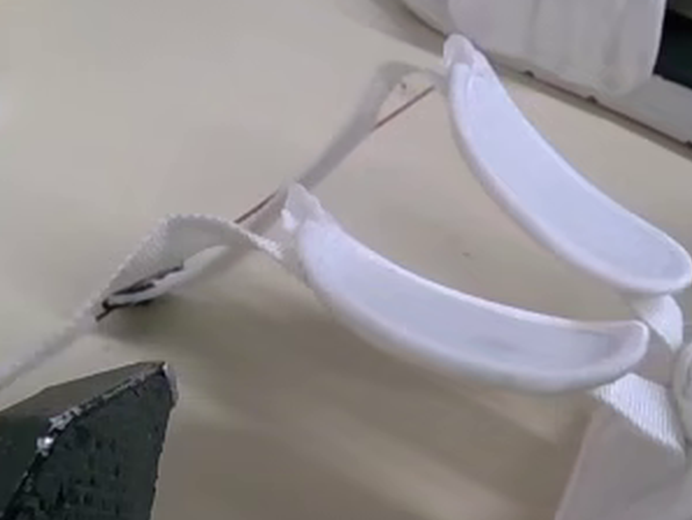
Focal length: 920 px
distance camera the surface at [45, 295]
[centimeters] about 23.7 cm
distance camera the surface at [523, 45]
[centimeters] about 42.7 cm
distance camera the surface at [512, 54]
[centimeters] about 43.2 cm
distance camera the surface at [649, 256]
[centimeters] about 18.9 cm
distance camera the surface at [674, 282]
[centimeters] about 18.5 cm
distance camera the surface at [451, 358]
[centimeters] about 17.5 cm
